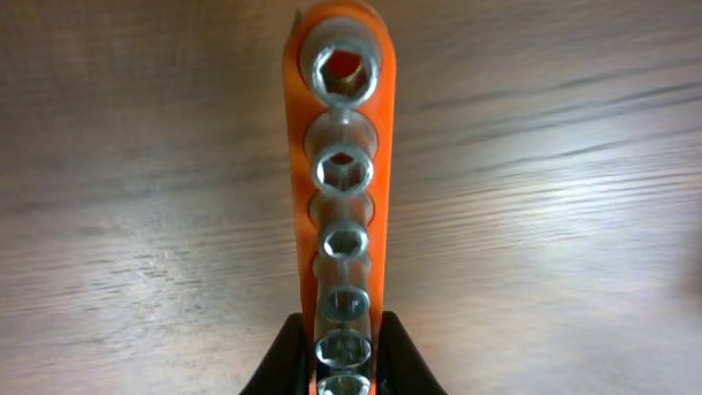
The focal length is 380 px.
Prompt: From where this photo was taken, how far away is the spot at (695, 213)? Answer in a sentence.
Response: I'd estimate 119 mm.

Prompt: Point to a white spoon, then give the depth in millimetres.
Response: I can't answer that: there isn't a white spoon in the photo.

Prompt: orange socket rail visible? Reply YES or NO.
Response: YES

